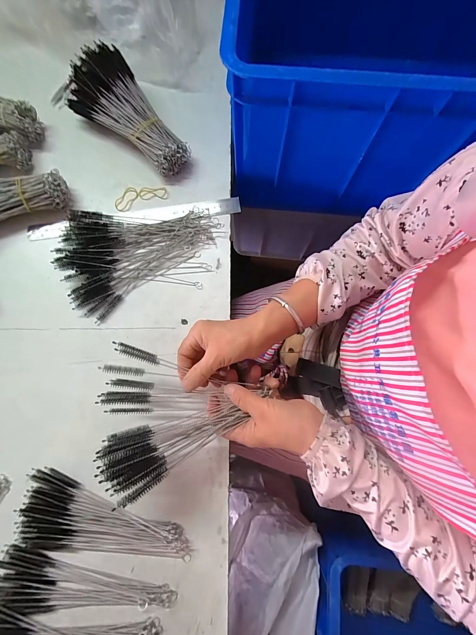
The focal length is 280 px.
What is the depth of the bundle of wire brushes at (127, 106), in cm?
43.0
